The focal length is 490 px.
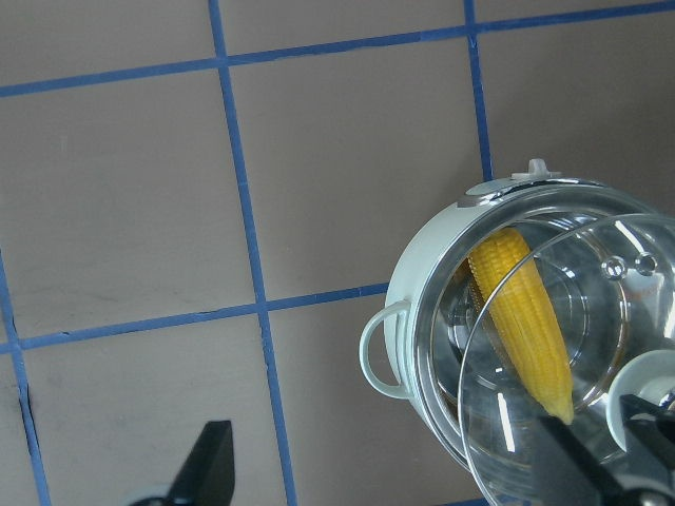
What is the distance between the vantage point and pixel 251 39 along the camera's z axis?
1.524ft

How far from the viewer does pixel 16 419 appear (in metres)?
0.47

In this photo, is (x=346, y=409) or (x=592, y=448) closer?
(x=592, y=448)

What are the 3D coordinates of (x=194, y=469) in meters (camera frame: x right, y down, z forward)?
(-0.036, 0.053, 0.118)

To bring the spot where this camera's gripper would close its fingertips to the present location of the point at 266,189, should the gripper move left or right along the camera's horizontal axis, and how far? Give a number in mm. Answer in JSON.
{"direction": "left", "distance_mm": 85}

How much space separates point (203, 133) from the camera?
0.47 metres

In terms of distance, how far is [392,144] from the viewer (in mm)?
478

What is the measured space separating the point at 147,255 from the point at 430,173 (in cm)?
28.8

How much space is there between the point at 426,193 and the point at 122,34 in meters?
0.33

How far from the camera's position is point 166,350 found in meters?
0.48

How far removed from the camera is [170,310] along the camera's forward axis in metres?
0.48

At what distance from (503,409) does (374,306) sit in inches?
5.96

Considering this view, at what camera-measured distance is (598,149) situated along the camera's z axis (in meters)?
0.49

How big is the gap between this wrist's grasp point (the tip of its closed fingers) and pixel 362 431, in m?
0.36

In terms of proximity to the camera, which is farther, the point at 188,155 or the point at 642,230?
the point at 188,155

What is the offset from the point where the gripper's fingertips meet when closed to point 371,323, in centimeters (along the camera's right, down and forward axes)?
(1.0, -0.5, 20.5)

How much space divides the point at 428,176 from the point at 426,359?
0.653 ft

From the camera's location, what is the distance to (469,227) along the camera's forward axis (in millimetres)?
353

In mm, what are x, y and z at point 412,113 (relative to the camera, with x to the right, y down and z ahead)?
(69, -136, 477)

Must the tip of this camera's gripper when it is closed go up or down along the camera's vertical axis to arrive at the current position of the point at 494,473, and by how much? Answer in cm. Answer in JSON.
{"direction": "down", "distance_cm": 10.9}

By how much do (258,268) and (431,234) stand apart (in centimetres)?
17.4

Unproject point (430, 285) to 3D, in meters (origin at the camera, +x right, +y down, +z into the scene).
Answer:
(0.064, 0.024, 0.354)

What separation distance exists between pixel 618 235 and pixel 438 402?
20.2cm

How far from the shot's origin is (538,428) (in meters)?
0.14

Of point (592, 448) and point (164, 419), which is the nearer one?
point (592, 448)
